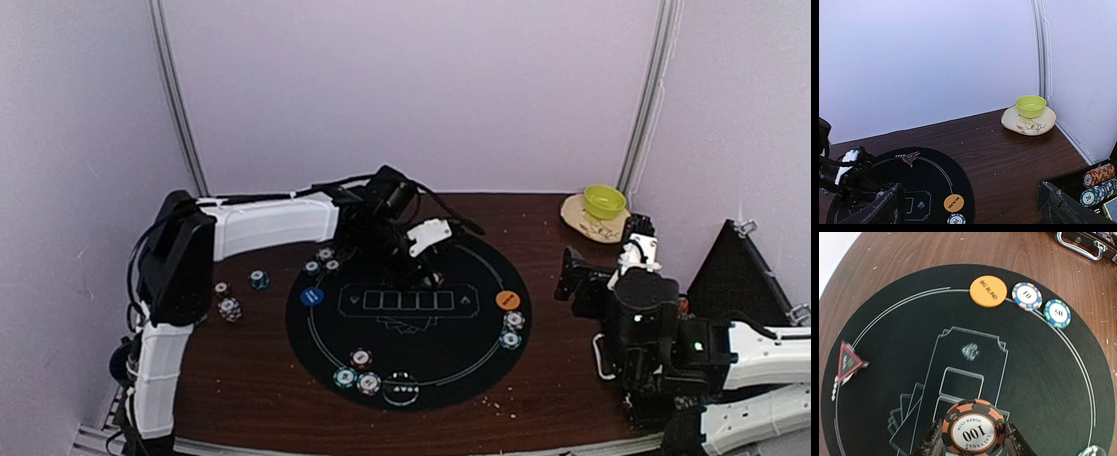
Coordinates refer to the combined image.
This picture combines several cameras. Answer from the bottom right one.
**Question:** How wide is the orange button disc at column 988, row 291, for grasping purposes?
(A) 5.0 cm
(B) 2.7 cm
**Answer:** (A) 5.0 cm

**Question:** Which is the closer of the two, the orange button disc at column 988, row 291 or the black mat at column 1052, row 386?
(A) the orange button disc
(B) the black mat
**Answer:** (B) the black mat

